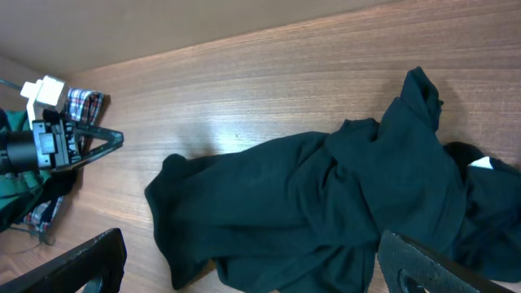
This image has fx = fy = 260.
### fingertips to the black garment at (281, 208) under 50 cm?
yes

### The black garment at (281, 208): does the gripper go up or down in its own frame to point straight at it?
down

